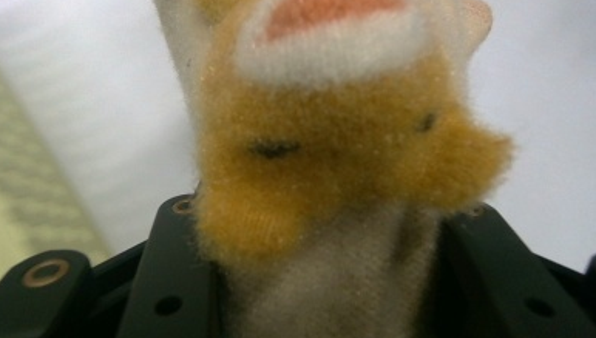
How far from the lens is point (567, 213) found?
219 mm

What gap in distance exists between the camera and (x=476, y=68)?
234 mm

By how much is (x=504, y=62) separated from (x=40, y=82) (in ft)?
1.024

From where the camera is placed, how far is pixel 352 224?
6.0cm

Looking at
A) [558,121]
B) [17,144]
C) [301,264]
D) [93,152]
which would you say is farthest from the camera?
[558,121]

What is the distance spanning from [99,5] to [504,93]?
284 millimetres

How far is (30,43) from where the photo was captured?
0.700 feet

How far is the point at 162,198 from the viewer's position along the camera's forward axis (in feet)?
0.660

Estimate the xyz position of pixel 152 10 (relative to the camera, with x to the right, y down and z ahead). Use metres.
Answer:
(-0.101, -0.110, 0.225)

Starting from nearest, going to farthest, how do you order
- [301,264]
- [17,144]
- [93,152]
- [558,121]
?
1. [301,264]
2. [17,144]
3. [93,152]
4. [558,121]

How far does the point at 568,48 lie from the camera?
0.243 metres

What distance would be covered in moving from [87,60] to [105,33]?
2.3 centimetres

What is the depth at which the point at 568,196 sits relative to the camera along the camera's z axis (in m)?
0.221

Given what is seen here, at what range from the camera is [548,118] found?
0.231m

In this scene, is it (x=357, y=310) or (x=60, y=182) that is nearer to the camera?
(x=357, y=310)

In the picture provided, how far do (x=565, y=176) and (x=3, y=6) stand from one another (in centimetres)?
39.1

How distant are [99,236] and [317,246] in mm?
180

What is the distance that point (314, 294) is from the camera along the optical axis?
0.064 metres

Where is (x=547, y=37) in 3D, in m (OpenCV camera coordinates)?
(0.179, -0.095, 0.244)

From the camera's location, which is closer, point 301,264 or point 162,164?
point 301,264

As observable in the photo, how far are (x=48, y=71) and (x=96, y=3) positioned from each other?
0.188 feet

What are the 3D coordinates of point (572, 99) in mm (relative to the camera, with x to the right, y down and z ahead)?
(189, -48, 235)
